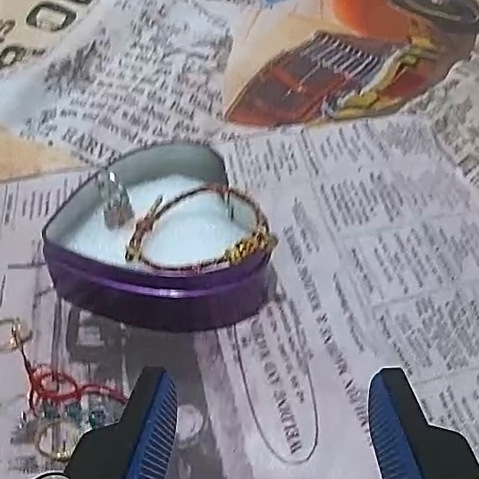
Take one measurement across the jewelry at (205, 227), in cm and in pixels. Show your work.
Real size ≈ 6.2 cm
Edges: (128, 243), (264, 216)
Apparent size = √((264 − 128)² + (243 − 216)²) = 139 px
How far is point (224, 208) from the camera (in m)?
0.270
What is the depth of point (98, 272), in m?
0.219
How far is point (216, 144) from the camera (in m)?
0.324
